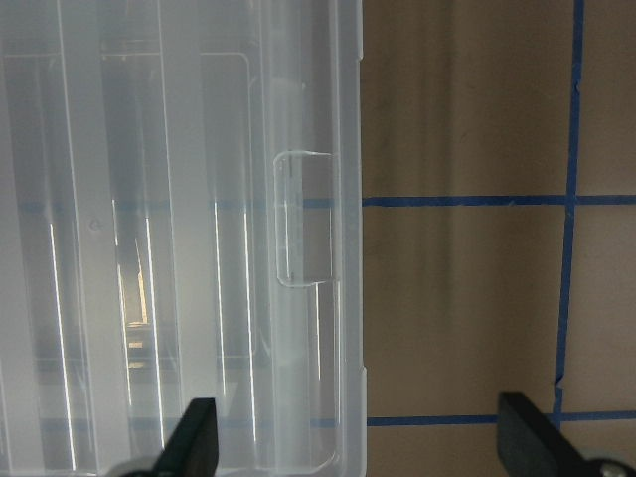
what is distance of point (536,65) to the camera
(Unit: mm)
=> About 462 mm
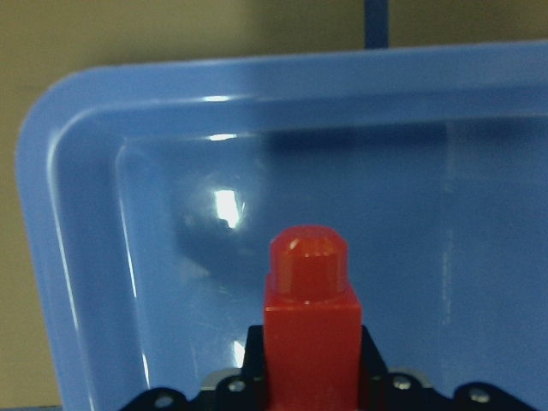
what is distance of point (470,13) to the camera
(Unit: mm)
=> About 186 mm
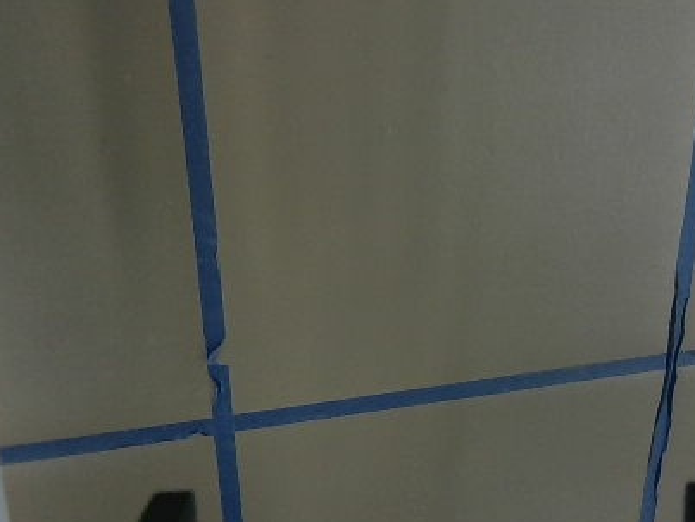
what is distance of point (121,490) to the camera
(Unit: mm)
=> About 410 mm
